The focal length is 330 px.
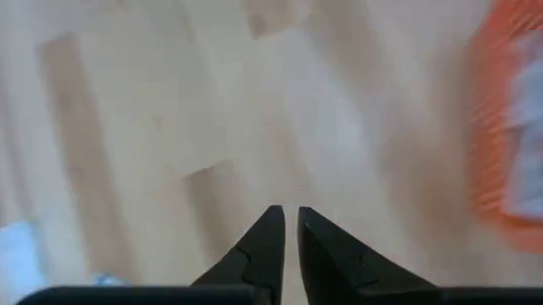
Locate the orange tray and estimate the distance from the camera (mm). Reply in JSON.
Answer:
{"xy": [530, 123], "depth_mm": 198}

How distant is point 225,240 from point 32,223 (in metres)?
0.15

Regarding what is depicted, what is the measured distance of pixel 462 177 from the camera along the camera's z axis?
0.22 m

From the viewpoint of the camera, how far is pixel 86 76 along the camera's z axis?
0.838 feet

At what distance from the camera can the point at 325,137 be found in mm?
230

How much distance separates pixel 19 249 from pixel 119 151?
106mm

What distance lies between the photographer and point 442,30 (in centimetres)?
23.5

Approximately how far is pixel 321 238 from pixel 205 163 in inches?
6.53

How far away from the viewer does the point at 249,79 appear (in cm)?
24.2

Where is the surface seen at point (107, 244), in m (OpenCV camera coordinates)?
(-0.120, 0.067, 0.230)

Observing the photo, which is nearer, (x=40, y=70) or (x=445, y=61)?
(x=445, y=61)

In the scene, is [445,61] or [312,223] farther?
[445,61]

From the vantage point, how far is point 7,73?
0.26m

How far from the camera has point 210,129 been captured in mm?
238

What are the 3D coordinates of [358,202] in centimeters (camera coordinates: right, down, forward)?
(5.8, 3.4, 22.0)

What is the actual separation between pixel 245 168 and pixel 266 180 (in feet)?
0.06

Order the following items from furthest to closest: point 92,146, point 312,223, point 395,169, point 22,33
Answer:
point 22,33, point 92,146, point 395,169, point 312,223

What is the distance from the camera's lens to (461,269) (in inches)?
8.15
